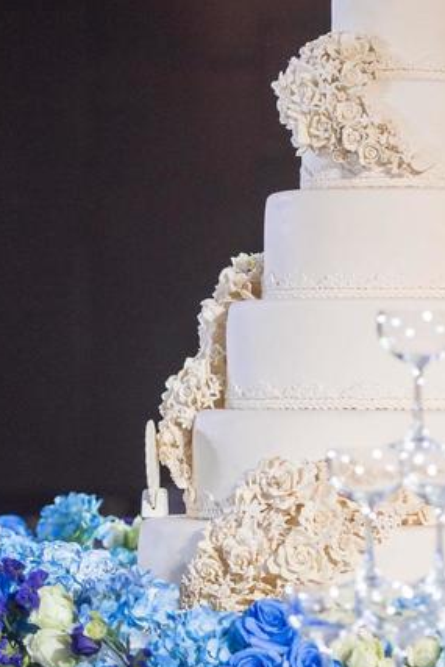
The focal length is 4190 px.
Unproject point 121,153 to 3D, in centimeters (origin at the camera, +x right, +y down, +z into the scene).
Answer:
(-45, -79, 1850)

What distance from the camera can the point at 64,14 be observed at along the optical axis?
1856 cm

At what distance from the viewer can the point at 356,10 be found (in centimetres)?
950

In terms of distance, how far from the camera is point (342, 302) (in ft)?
29.6

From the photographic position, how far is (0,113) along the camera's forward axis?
61.1 ft

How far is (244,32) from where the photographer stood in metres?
18.3

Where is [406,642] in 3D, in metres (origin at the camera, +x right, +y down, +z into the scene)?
(0.24, 0.40, 5.38)

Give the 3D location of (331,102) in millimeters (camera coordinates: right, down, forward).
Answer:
(240, -507, 9204)

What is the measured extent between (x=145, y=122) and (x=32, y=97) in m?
0.54

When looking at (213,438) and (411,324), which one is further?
(213,438)

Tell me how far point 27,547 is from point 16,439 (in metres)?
9.55

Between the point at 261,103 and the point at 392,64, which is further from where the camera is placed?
the point at 261,103

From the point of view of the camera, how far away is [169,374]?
60.1 feet

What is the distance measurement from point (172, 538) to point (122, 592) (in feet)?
4.04

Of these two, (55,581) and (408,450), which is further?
(55,581)

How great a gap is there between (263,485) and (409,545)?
13.0 inches

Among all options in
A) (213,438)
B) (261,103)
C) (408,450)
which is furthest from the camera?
(261,103)

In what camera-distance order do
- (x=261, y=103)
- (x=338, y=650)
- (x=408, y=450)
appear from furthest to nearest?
(x=261, y=103)
(x=338, y=650)
(x=408, y=450)

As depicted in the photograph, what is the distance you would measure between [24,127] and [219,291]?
8945 millimetres

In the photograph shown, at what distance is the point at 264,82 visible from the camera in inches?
722

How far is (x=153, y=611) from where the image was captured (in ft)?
25.1

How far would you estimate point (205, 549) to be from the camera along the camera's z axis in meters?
8.59

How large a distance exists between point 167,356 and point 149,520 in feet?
30.1
